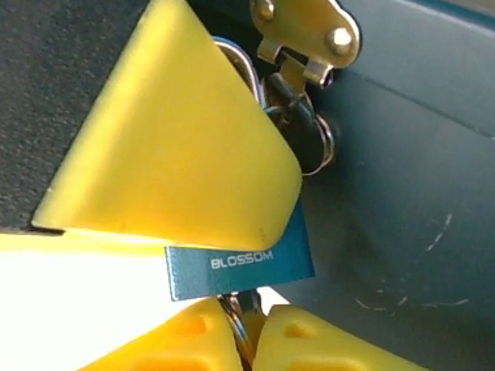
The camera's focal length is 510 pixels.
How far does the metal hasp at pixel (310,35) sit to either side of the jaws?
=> Right: 0.4 inches.
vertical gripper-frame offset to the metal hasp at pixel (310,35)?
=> Up: 1.9 inches.
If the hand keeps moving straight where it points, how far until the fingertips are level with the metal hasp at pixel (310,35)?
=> 0.8 inches.
